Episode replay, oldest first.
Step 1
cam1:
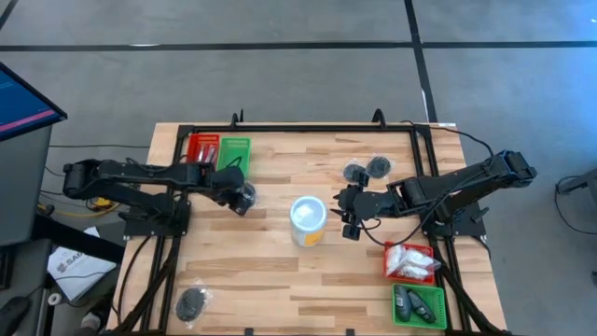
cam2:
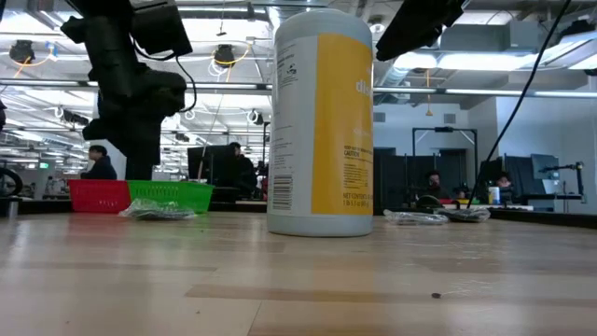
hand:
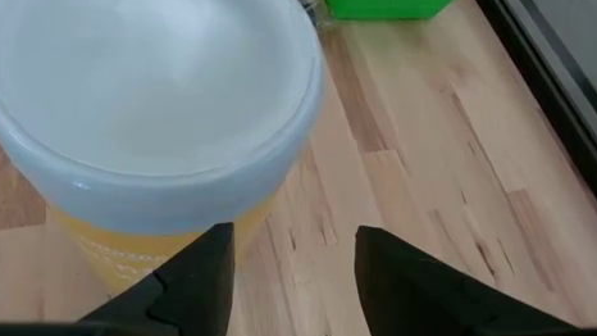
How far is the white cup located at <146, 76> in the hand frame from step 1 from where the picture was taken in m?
0.117 metres from the camera.
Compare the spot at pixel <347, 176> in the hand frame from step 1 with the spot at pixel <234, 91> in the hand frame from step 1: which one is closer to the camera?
Should be the spot at pixel <234, 91> in the hand frame from step 1.
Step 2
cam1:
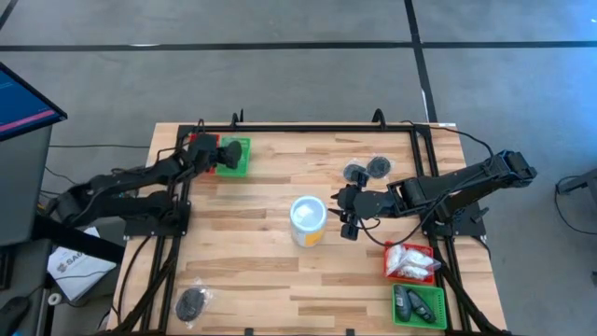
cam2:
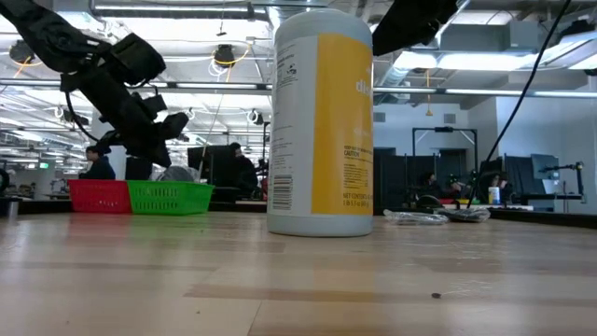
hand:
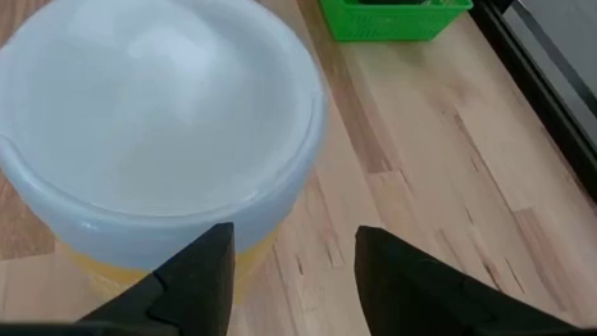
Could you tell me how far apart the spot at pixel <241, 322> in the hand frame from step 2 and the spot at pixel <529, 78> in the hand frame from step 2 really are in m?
approx 0.414 metres
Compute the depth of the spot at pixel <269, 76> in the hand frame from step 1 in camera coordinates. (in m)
It's roughly 0.128 metres from the lens.
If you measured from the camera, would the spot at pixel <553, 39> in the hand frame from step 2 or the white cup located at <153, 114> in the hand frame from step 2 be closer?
The white cup located at <153, 114> in the hand frame from step 2 is in front.
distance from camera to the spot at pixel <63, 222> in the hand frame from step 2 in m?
0.106 metres or so.
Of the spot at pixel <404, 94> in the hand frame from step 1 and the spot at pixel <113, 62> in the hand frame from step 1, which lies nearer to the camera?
The spot at pixel <113, 62> in the hand frame from step 1 is nearer the lens.
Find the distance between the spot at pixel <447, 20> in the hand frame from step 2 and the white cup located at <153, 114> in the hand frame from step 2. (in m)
About 0.437 metres, straight-line.
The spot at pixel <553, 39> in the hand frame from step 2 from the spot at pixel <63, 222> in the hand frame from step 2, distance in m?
The distance is about 2.495 metres.
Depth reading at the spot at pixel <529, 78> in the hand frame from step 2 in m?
Maybe 0.491 metres.
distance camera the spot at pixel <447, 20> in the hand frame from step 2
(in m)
Depth: 0.477 metres.
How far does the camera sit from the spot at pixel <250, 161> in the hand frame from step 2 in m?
I'd estimate 0.121 metres.
